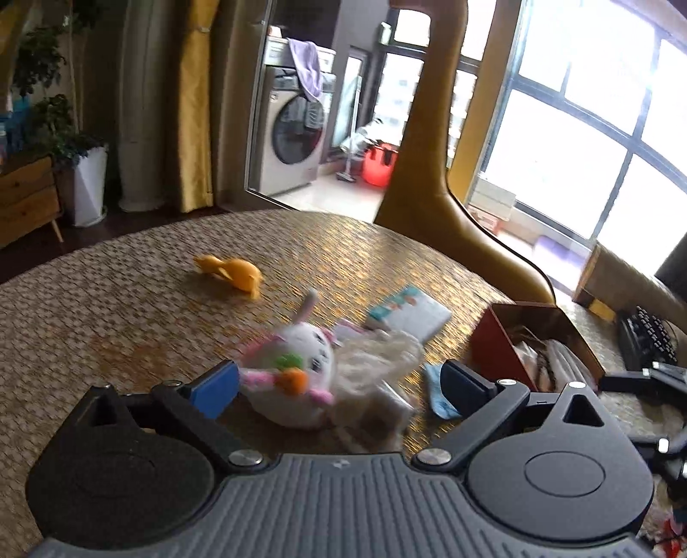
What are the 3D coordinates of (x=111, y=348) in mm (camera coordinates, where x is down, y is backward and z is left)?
(78, -323, 286)

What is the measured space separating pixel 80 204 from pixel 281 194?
126.7 cm

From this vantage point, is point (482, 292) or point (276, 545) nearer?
point (276, 545)

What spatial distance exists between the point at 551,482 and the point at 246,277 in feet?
1.443

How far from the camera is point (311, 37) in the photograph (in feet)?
5.745

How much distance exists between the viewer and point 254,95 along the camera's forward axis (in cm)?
133.2

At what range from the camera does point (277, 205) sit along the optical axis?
1.547 metres

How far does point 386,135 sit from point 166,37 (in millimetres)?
2021

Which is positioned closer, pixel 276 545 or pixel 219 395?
pixel 276 545

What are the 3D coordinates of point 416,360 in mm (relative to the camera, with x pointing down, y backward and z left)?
(83, -346, -85)

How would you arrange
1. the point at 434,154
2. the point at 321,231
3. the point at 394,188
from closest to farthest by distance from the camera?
the point at 321,231, the point at 434,154, the point at 394,188

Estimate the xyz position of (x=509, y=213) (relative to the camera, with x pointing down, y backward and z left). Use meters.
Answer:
(-0.541, -2.095, -1.256)

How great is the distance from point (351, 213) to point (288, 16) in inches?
63.57

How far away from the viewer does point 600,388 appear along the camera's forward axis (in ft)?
1.123

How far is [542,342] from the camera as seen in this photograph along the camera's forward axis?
445 millimetres

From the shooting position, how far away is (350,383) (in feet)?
1.015

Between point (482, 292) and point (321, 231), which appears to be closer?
point (482, 292)

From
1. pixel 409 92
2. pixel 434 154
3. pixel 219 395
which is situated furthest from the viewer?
pixel 409 92

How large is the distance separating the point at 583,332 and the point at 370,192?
199.1 centimetres

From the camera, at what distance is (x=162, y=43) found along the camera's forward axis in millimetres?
1008

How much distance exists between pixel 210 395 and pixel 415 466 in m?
0.077

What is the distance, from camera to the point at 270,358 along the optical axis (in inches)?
10.71

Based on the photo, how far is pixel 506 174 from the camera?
2.235 metres
